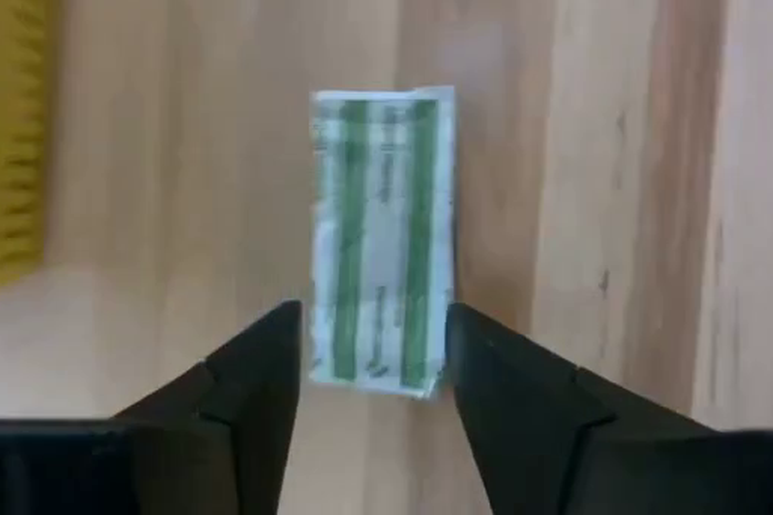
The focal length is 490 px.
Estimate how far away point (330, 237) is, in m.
0.143
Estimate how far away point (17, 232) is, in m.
0.148
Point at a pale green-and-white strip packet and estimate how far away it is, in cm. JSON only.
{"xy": [381, 244], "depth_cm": 14.1}
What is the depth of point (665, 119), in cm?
13.1
